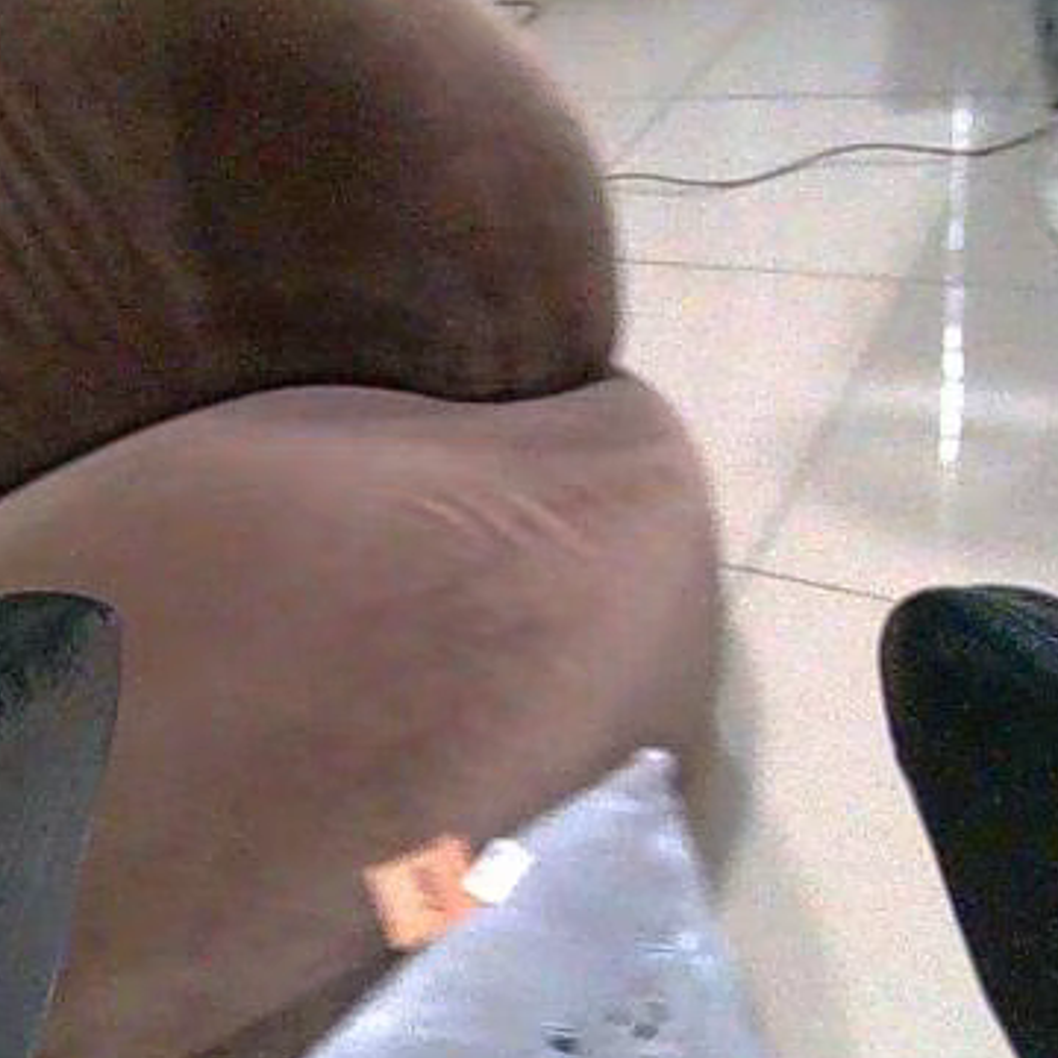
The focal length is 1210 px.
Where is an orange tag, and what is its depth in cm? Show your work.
Pixel: (415, 891)
Opposite edges: (379, 915), (462, 878)
Size in the image = √((462 − 379)² + (915 − 878)²) = 91 px
Physical size ≈ 4.4 cm
Distance from the camera = focal length × physical size ÷ size in the image = 1210 × 4.4 ÷ 91 = 58.5 cm
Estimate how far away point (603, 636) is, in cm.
68.0
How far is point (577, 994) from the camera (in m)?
0.534
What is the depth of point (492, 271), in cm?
81.1
